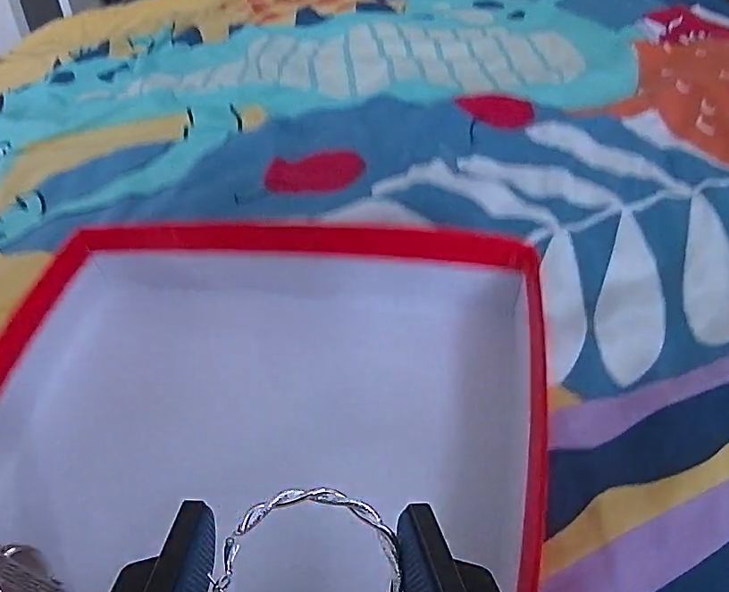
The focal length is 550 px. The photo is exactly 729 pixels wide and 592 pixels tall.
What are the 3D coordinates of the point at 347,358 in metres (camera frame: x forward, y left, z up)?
(0.212, 0.006, -0.024)

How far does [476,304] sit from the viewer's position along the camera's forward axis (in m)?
0.22

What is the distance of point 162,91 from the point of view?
480 millimetres

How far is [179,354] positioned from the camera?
0.22m

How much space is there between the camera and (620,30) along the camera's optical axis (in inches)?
17.74

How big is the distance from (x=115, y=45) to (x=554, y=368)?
0.72 m

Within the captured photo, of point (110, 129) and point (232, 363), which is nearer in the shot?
point (232, 363)

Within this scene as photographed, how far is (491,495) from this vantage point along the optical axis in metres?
0.17

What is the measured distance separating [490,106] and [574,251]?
0.17 m

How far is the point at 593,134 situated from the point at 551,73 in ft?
0.39

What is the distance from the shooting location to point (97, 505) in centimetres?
17.5

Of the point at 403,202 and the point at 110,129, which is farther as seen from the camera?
the point at 110,129

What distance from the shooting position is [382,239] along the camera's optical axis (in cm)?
21.4

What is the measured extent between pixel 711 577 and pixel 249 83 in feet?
1.53

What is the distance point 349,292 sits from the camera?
22.5 cm

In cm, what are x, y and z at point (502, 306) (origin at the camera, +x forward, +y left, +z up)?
(21.7, -5.5, -0.3)

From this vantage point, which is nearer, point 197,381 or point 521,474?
point 521,474

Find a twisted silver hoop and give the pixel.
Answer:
(382, 535)
